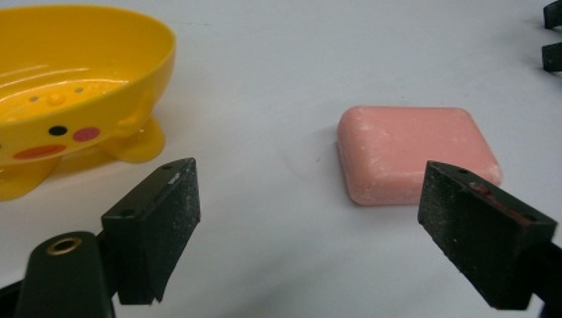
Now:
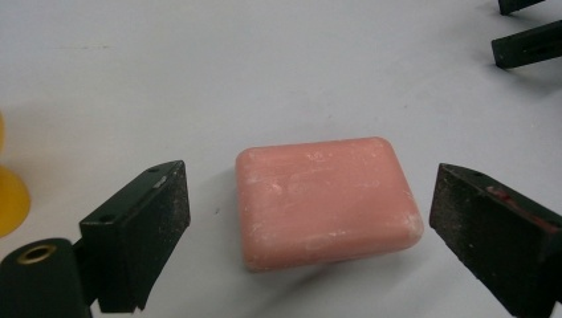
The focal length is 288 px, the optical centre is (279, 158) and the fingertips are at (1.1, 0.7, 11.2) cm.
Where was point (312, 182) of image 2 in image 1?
[413, 134]
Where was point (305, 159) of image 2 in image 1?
[405, 117]
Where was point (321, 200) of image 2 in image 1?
[422, 147]
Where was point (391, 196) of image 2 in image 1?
[476, 150]
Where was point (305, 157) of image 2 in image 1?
[405, 115]
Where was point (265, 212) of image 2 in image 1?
[379, 151]
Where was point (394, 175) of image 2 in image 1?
[476, 136]
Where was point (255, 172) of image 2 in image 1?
[366, 122]
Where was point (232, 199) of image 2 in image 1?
[331, 150]
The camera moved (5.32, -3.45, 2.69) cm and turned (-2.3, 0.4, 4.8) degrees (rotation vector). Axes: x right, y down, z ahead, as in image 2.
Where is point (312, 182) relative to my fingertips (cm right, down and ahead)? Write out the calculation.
Match in image 1: (413, 134)
Lens distortion: small
Without the rotation = (413, 134) rotated by (2.3, -0.4, -4.8) degrees = (408, 111)
Parallax in x = 408 − 312 = 96 px
Pixels from centre = 408 − 279 = 129 px
Depth = (focal length × move right − pixels from centre × move ahead) ÷ parallax = (288 × 5.32 − 129 × 2.69) ÷ 96 = (1532.16 − 347.01) ÷ 96 = 1185.15 ÷ 96 = 12.3 cm
Right of the camera = (x − centre x) × depth ÷ focal length = (312 − 279) × 12.3 ÷ 288 = 1.4 cm
Down from the camera = (y − centre y) × depth ÷ focal length = (182 − 158) × 12.3 ÷ 288 = 1.0 cm
From the fingertips = (right, down, depth) − fingertips = (1.4, 1.0, 12.3) − (1.1, 0.7, 11.2) = (0.3, 0.3, 1.1) cm
Would the fingertips close on that exact spot? maybe
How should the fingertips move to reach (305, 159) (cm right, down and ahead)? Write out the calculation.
Match in image 1: (405, 117)
Lens distortion: small
Without the rotation = (405, 117) rotated by (2.3, -0.4, -4.8) degrees = (399, 95)
Parallax in x = 399 − 305 = 94 px
Pixels from centre = 399 − 279 = 120 px
Depth = (focal length × move right − pixels from centre × move ahead) ÷ parallax = (288 × 5.32 − 120 × 2.69) ÷ 94 = (1532.16 − 322.8) ÷ 94 = 1209.36 ÷ 94 = 12.9 cm
Right of the camera = (x − centre x) × depth ÷ focal length = (305 − 279) × 12.9 ÷ 288 = 1.2 cm
Down from the camera = (y − centre y) × depth ÷ focal length = (159 − 158) × 12.9 ÷ 288 = 0.0 cm
From the fingertips = (right, down, depth) − fingertips = (1.2, 0.0, 12.9) − (1.1, 0.7, 11.2) = (0.1, -0.7, 1.7) cm
Would the fingertips close on that exact spot? no
